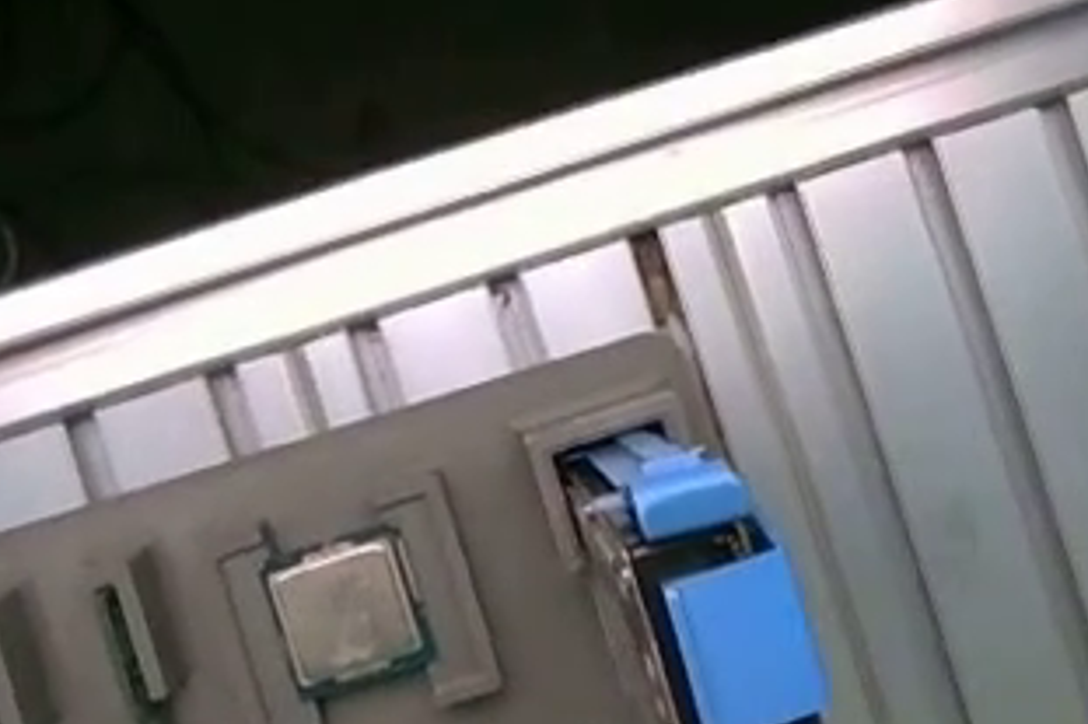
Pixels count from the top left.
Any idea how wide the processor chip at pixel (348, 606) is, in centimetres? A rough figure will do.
3
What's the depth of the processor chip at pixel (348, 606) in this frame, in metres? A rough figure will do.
0.35
